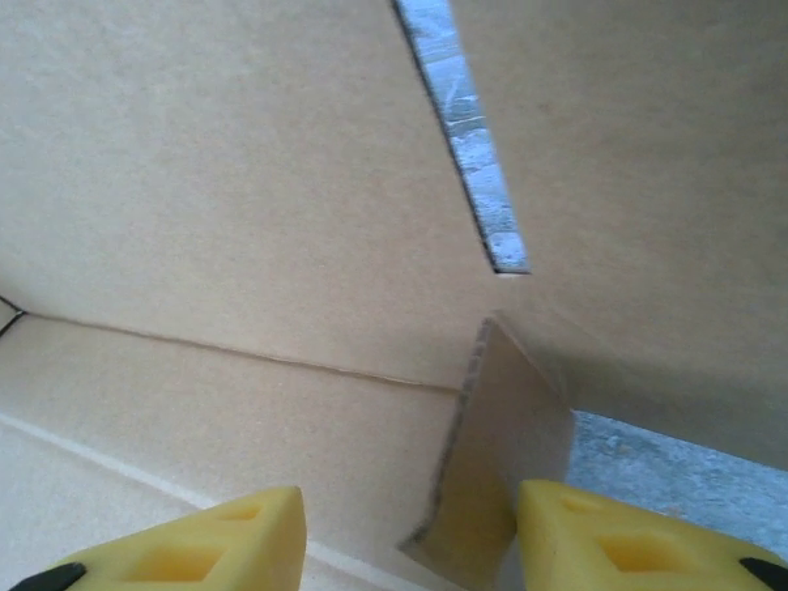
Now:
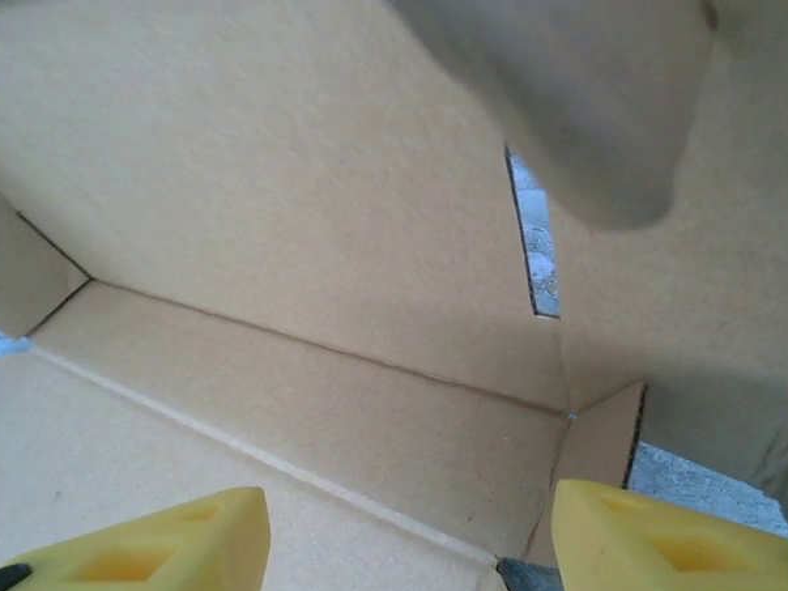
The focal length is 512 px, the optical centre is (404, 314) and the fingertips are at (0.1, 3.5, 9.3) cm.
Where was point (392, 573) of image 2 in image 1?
out of view
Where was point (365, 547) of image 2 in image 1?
out of view
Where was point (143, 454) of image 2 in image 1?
[68, 508]
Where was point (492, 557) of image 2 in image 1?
out of view
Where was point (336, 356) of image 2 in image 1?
[283, 367]
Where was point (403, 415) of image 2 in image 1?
[360, 432]
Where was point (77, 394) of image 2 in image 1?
[2, 445]
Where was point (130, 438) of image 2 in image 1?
[56, 491]
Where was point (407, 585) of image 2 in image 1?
out of view
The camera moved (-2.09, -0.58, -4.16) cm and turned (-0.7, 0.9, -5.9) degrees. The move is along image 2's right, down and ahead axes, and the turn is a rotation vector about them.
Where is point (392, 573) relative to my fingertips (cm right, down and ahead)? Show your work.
Same point in image 1: out of view, so can't triangulate
Depth by eye ≈ 18.5 cm
Right of the camera = (x - centre x) * depth / focal length = (392 - 404) * 18.5 / 512 = -0.4 cm
Down from the camera = (y - centre y) * depth / focal length = (573 - 314) * 18.5 / 512 = 9.4 cm
From the fingertips = (right, down, depth) - fingertips = (-0.4, 9.4, 18.5) - (0.1, 3.5, 9.3) = (-0.5, 5.9, 9.2) cm
Would closing now pinch that exact spot? no
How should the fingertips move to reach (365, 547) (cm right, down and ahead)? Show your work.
Same point in image 1: out of view, so can't triangulate
Depth by eye ≈ 19.3 cm
Right of the camera = (x - centre x) * depth / focal length = (365 - 404) * 19.3 / 512 = -1.5 cm
Down from the camera = (y - centre y) * depth / focal length = (547 - 314) * 19.3 / 512 = 8.8 cm
From the fingertips = (right, down, depth) - fingertips = (-1.5, 8.8, 19.3) - (0.1, 3.5, 9.3) = (-1.6, 5.3, 10.0) cm
Would closing now pinch that exact spot? no
